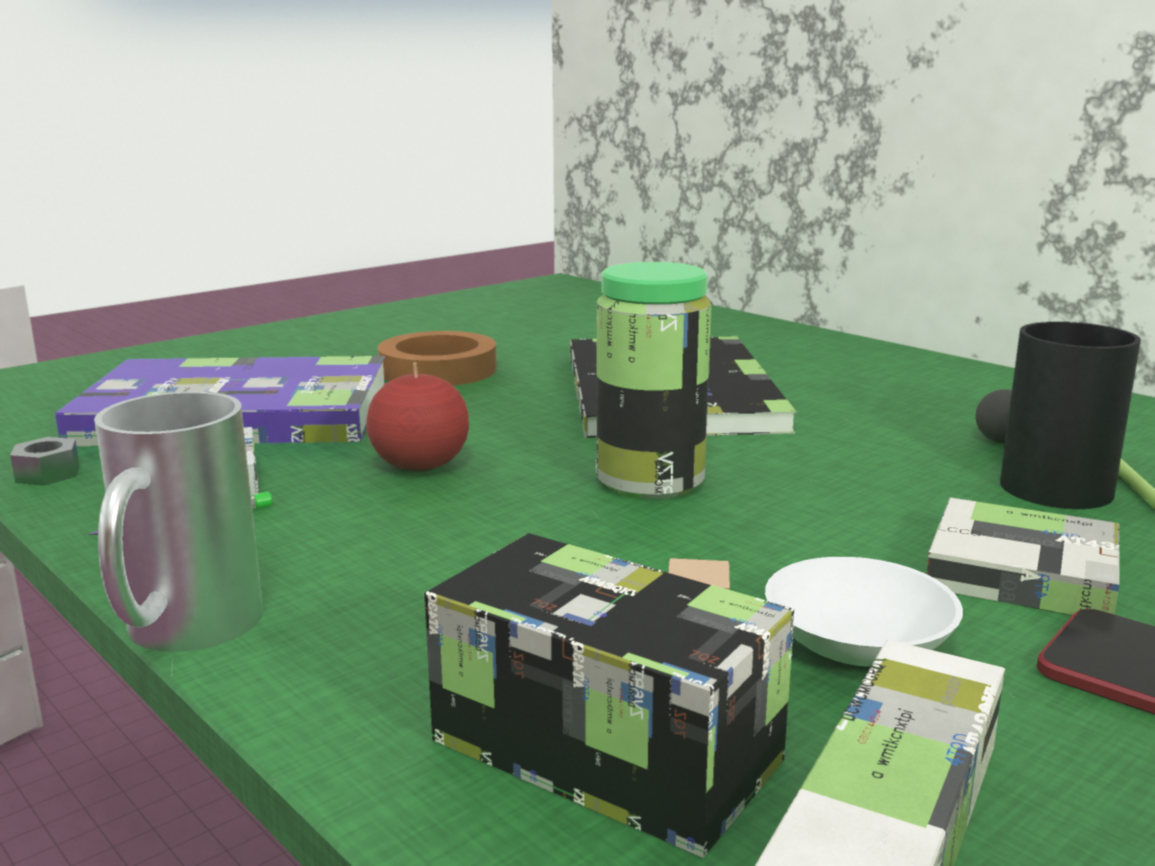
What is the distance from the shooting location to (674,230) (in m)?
1.294

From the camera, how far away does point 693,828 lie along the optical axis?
0.396 metres

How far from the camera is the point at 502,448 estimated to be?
2.665 ft

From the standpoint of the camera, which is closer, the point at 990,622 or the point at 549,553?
the point at 549,553

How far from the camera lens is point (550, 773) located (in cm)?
43.1

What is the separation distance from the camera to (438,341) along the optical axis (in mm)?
1045

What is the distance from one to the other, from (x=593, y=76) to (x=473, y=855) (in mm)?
1107

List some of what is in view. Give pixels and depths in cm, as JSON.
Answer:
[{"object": "nut", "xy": [44, 461], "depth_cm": 74.2}]

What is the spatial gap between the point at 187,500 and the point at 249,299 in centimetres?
467.1

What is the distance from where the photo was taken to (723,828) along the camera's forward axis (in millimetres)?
409

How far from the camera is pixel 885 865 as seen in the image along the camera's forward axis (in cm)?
33.8

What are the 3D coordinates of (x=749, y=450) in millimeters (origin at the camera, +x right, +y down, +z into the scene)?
(126, 13, 807)

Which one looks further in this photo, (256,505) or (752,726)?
(256,505)

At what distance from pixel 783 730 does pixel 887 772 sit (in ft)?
0.224

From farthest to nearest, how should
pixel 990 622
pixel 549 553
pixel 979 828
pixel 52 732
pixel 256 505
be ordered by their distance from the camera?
pixel 52 732 > pixel 256 505 > pixel 990 622 > pixel 549 553 > pixel 979 828

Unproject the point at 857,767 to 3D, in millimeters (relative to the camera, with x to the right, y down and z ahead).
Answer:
(98, 117, 384)

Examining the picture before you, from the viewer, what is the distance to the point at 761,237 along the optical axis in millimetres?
1201

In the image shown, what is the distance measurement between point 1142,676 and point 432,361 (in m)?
0.621
